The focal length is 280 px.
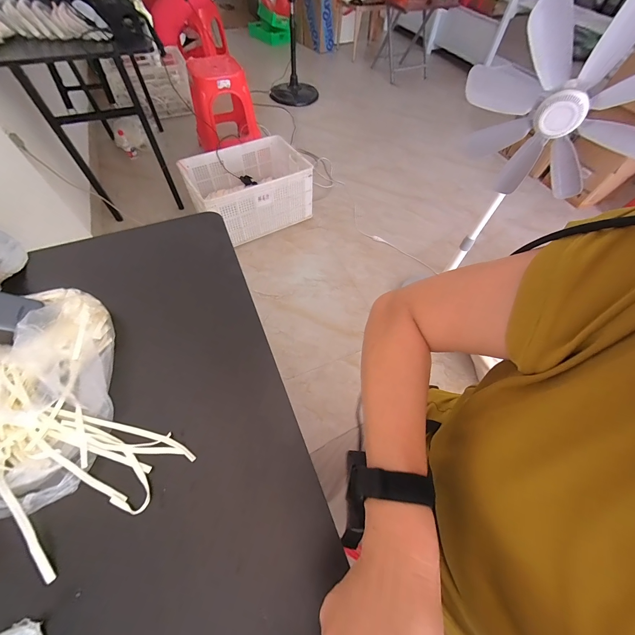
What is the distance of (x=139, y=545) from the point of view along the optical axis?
11.51 inches

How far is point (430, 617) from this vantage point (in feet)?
0.61

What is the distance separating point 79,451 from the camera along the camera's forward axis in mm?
329

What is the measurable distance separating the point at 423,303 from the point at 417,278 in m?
1.30

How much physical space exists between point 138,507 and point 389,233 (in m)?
1.67

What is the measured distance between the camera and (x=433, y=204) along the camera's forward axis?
5.988 feet

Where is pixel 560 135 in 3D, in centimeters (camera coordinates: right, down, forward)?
(55.4, -41.7, 63.6)

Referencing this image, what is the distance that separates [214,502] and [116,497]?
0.11 metres

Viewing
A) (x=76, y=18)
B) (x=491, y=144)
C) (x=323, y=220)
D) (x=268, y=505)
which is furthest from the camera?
(x=323, y=220)

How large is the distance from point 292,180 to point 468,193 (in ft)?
4.05

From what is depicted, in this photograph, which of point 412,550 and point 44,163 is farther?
point 44,163

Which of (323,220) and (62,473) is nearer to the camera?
(62,473)

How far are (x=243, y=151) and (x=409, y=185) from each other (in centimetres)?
108.0

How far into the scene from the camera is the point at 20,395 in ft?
1.14

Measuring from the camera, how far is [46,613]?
268 mm

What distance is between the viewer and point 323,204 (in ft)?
5.71

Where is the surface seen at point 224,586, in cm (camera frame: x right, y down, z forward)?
(-9.2, 26.4, 27.6)

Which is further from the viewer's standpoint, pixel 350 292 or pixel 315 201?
pixel 315 201

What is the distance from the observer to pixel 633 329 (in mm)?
155

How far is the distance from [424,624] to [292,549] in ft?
0.51

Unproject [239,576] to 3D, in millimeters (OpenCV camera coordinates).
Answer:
(-78, 259, 281)

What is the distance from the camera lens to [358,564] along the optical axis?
0.697ft

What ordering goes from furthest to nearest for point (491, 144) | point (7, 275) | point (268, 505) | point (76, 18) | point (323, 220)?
point (323, 220) → point (76, 18) → point (491, 144) → point (7, 275) → point (268, 505)
